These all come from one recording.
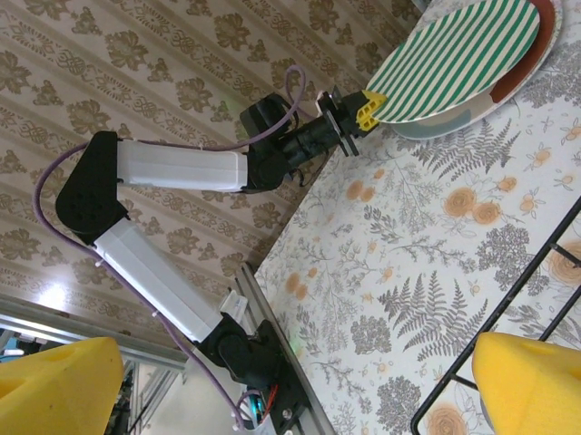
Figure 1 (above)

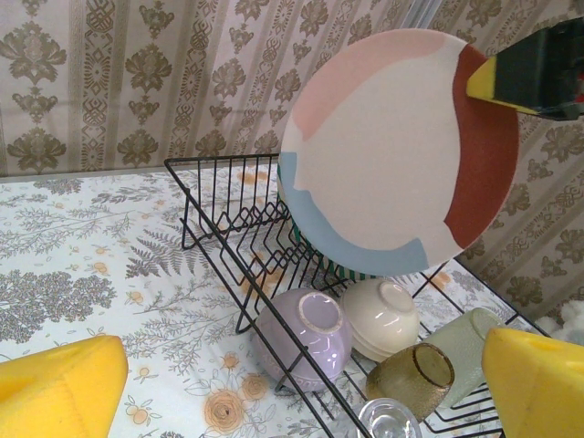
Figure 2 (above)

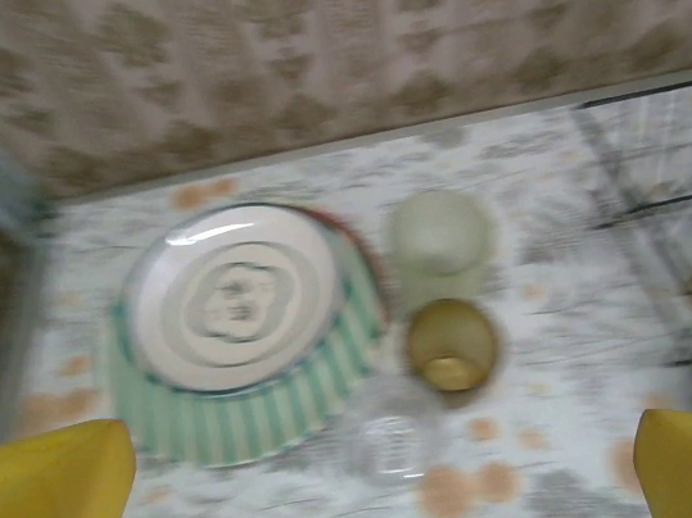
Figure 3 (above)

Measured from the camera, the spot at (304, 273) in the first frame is 63.9 cm away.
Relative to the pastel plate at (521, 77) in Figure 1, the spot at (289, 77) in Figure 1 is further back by 31.4 cm.
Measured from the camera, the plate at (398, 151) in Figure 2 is 36.8 cm away.
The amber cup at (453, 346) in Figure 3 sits 35.0 cm from the camera.
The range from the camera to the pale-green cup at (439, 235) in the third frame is 36.7 cm.
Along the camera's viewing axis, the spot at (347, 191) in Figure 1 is 64.8 cm out.
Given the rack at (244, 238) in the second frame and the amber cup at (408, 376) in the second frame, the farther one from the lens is the rack.
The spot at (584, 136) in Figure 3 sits 54.7 cm from the camera.
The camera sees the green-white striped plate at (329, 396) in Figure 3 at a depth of 40.4 cm.
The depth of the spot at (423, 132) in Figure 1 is 52.2 cm.
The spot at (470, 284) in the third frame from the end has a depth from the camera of 38.1 cm.
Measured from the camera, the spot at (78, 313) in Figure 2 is 37.1 cm away.
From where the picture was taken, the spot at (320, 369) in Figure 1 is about 49.9 cm away.
